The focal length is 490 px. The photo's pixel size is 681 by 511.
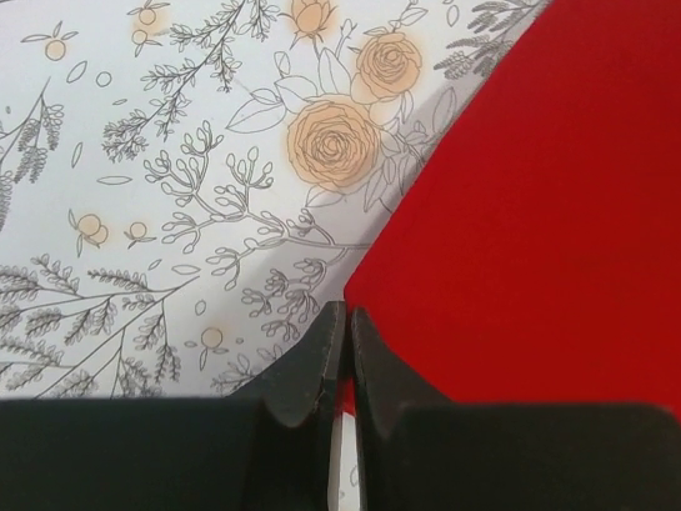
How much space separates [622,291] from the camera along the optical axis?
0.199 meters

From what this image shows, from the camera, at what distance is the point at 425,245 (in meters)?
0.201

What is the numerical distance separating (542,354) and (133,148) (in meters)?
0.189

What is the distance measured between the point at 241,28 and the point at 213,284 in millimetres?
108

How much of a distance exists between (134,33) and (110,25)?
1.0 centimetres

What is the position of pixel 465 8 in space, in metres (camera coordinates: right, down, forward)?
(0.053, -0.105, 0.205)

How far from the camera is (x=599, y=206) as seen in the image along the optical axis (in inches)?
7.86

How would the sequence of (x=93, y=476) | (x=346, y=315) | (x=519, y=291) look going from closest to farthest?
(x=93, y=476) → (x=346, y=315) → (x=519, y=291)

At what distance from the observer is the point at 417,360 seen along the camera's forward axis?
0.197 meters

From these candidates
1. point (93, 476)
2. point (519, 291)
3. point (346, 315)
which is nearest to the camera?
point (93, 476)

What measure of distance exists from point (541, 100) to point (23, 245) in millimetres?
226

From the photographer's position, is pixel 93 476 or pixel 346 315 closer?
pixel 93 476

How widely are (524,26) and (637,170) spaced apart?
0.254 feet

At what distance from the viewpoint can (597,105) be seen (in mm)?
202

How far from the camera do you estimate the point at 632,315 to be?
0.200 metres

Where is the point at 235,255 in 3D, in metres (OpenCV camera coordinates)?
(-0.044, 0.000, 0.208)

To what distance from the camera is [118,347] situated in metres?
0.208

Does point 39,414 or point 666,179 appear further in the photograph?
point 666,179

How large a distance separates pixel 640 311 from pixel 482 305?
67mm

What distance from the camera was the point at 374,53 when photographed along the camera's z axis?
205 millimetres

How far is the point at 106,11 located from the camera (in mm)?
202

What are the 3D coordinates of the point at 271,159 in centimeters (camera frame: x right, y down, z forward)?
(-2.9, -4.0, 20.6)
